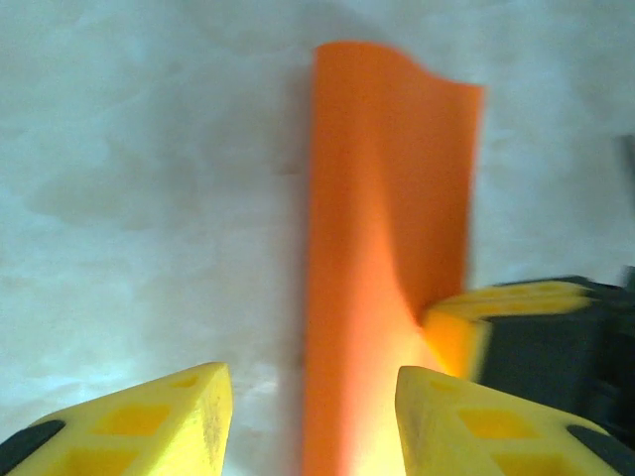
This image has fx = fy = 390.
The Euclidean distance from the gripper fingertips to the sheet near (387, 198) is ninety millimetres.
